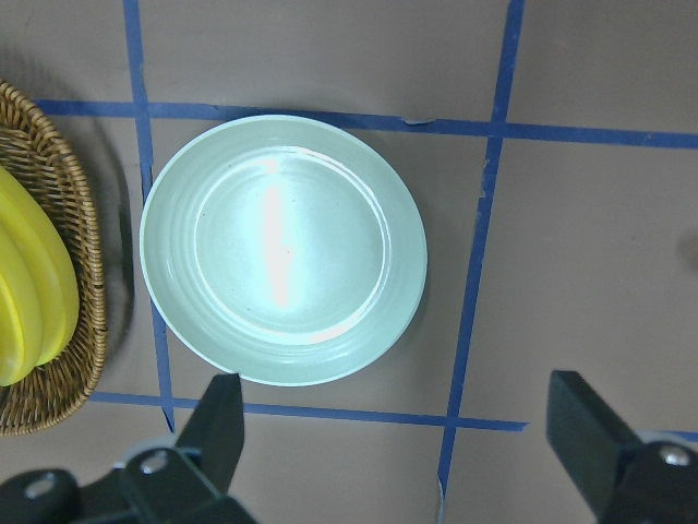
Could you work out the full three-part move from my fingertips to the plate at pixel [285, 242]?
Left: 6.8 cm, up: 0.8 cm and forward: 21.1 cm.

